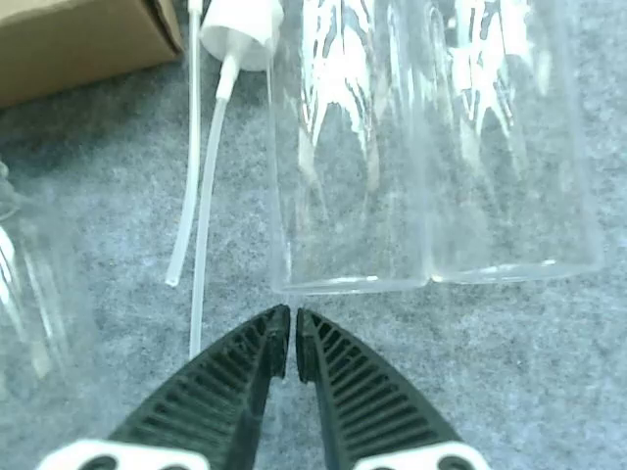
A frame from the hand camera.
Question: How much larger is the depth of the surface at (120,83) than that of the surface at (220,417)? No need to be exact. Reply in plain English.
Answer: My estimate is 6 centimeters.

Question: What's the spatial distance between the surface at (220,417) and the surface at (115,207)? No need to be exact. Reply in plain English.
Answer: Roughly 9 centimeters in a straight line.

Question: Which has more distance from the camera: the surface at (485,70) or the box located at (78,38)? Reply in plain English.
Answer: The surface at (485,70) is more distant.

